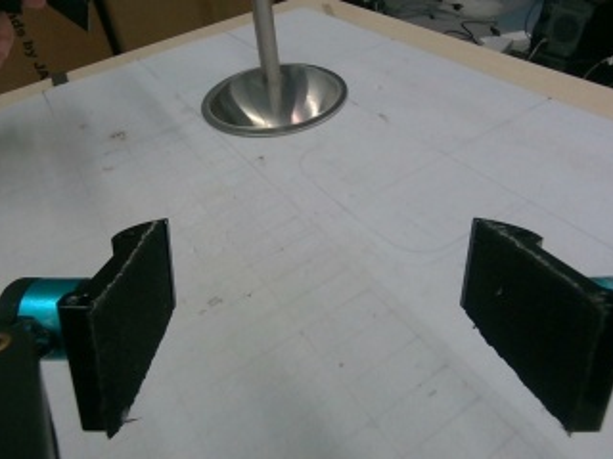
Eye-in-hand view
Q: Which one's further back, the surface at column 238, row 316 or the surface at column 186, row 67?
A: The surface at column 186, row 67
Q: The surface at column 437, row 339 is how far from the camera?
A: 8.7 inches
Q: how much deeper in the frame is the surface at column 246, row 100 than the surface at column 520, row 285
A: 12.8 inches
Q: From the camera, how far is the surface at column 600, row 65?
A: 56.5 inches
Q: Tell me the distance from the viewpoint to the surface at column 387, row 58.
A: 18.4 inches
